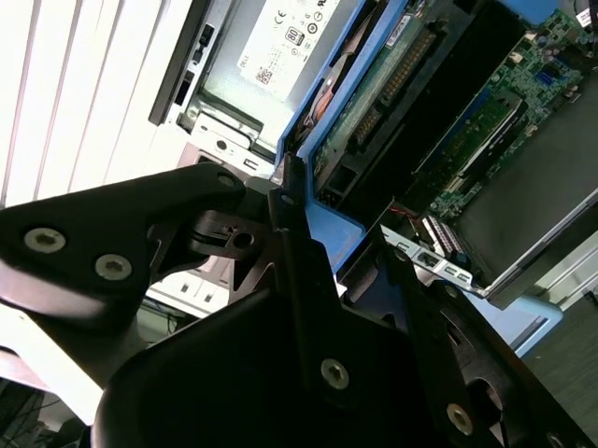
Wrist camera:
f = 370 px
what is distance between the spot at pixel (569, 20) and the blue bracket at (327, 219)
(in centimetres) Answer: 40.1 centimetres
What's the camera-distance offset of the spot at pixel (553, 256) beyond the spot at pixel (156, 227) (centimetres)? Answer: 23.5 centimetres
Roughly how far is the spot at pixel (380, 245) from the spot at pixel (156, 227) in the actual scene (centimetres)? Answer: 7.6 centimetres
